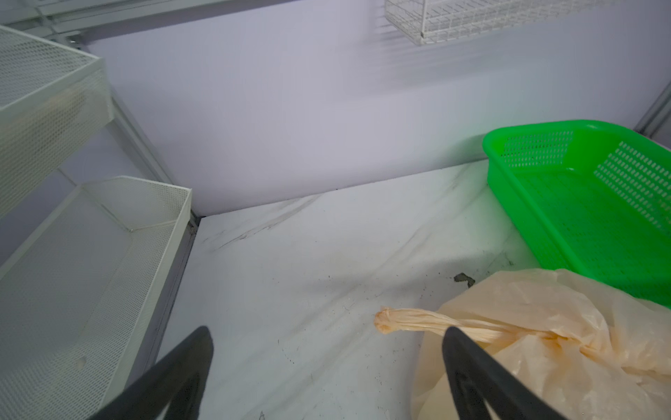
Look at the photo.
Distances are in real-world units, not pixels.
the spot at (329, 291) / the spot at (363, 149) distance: 308 mm
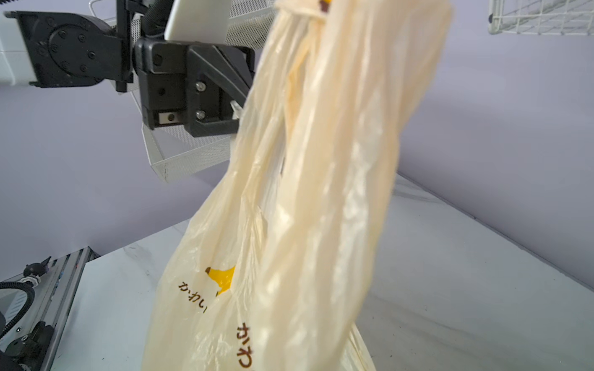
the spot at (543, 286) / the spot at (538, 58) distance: 265 mm
